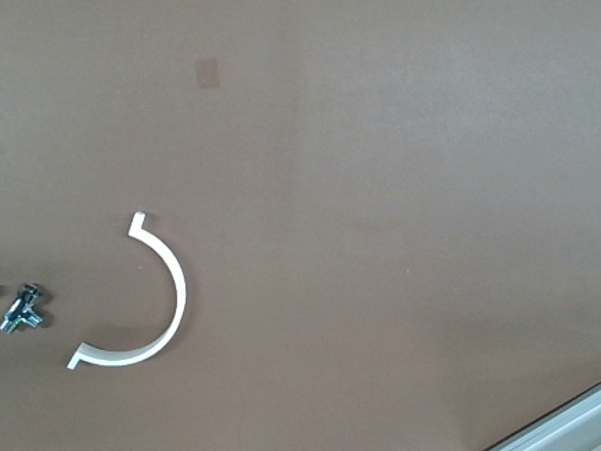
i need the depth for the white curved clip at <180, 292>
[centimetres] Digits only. 59.6
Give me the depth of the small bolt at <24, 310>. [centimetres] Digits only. 57.2
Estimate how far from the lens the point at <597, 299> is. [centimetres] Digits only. 66.5
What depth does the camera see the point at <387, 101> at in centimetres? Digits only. 60.7
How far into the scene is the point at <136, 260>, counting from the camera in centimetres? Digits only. 59.4
